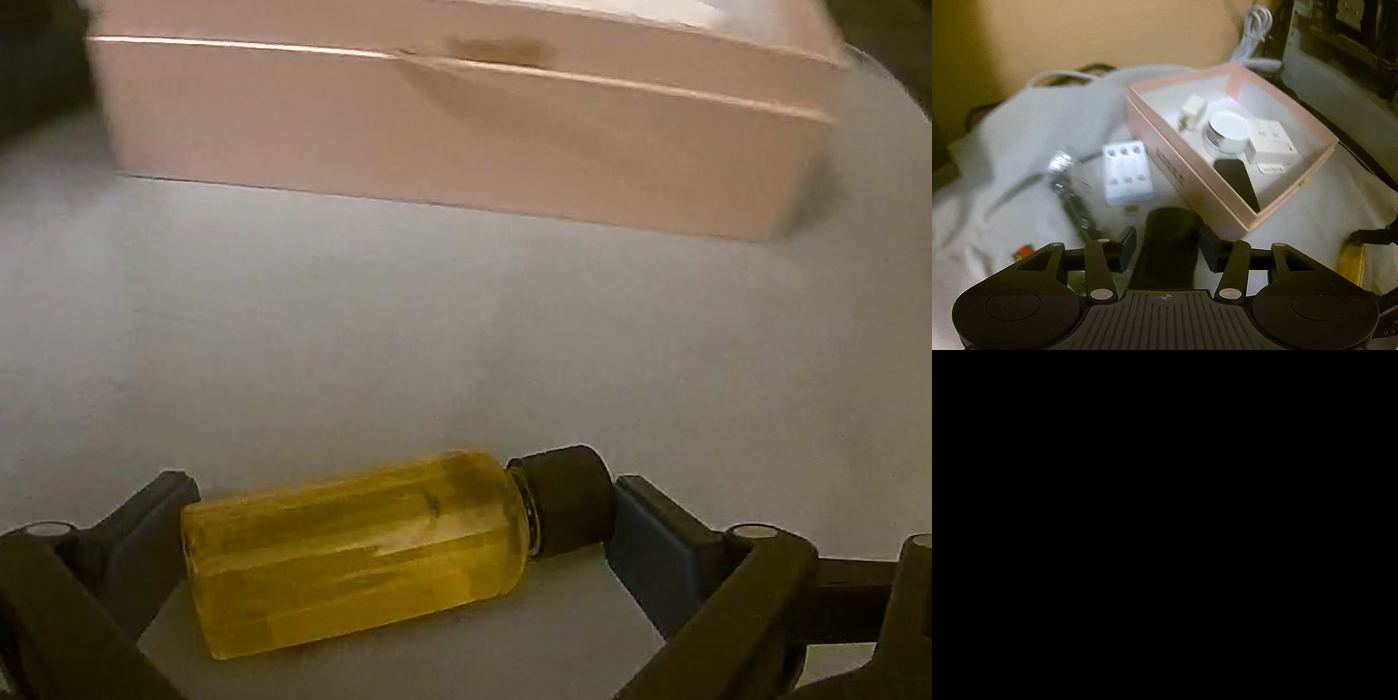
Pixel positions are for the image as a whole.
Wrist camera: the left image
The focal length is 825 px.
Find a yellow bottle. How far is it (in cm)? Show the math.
Location: (367, 565)
Edge pixels: (388, 468), (416, 616)
Size in pixels = sqrt((416 - 388)**2 + (616 - 468)**2) = 151 px
Real size ~ 2.5 cm
Distance = focal length * real size / size in pixels = 825 * 2.5 / 151 = 13.7 cm
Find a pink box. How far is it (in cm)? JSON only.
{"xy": [466, 103], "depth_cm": 20.3}
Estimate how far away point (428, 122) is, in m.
0.210
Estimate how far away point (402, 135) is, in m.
0.214
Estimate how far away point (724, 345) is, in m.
0.201
